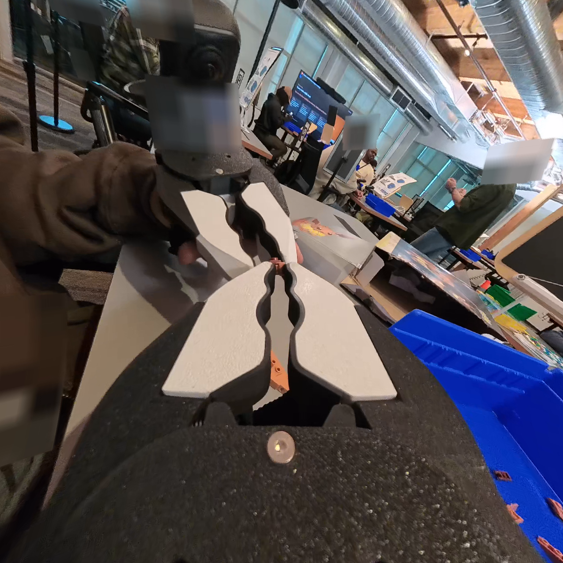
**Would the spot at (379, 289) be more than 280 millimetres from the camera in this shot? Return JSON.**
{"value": true}

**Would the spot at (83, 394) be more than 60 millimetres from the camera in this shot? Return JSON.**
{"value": true}

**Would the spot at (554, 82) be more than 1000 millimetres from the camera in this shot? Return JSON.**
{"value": true}

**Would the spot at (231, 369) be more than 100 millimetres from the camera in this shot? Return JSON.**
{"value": false}

